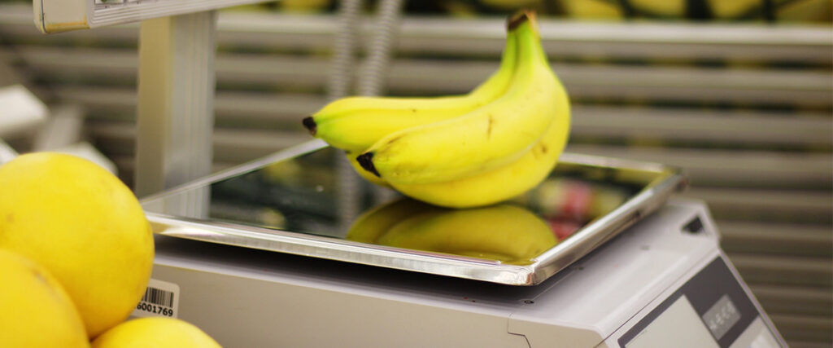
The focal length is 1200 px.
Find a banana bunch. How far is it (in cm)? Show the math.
Location: (460, 131)
Opposite edges: (316, 136), (568, 106)
Apparent span = √((568 - 316)² + (136 - 106)²) = 254 px
Actual span ≈ 17.6 cm
Depth = focal length × actual span / apparent span = 1200 × 17.6 / 254 = 83.1 cm
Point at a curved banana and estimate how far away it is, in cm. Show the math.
Location: (403, 112)
Opposite edges: (315, 135), (512, 77)
Apparent span = √((512 - 315)² + (135 - 77)²) = 205 px
Actual span ≈ 14.2 cm
Depth = focal length × actual span / apparent span = 1200 × 14.2 / 205 = 83.1 cm
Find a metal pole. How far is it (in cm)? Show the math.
Location: (175, 106)
Opposite edges: (172, 213), (180, 15)
Apparent span = √((180 - 172)² + (213 - 15)²) = 198 px
Actual span ≈ 14.2 cm
Depth = focal length × actual span / apparent span = 1200 × 14.2 / 198 = 86.1 cm
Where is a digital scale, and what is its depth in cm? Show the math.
Location: (447, 297)
Opposite edges: (158, 251), (742, 281)
Apparent span = √((742 - 158)² + (281 - 251)²) = 585 px
Actual span ≈ 36.7 cm
Depth = focal length × actual span / apparent span = 1200 × 36.7 / 585 = 75.3 cm
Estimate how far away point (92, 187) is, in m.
0.62
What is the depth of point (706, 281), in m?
0.80
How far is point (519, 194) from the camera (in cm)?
89.8
